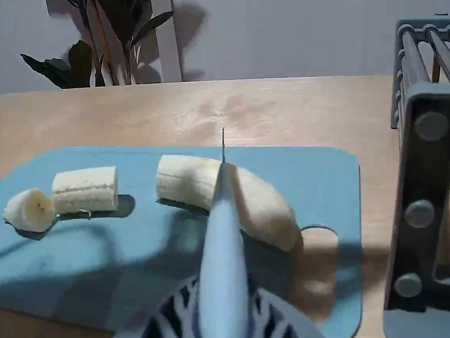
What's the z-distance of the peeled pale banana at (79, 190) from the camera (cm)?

Roughly 23.3 cm.

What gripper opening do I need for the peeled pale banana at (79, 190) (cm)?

That'd be about 2.7 cm.

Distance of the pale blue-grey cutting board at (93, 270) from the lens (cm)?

That's 19.6 cm.

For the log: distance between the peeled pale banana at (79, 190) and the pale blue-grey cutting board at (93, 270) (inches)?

~2.3 in

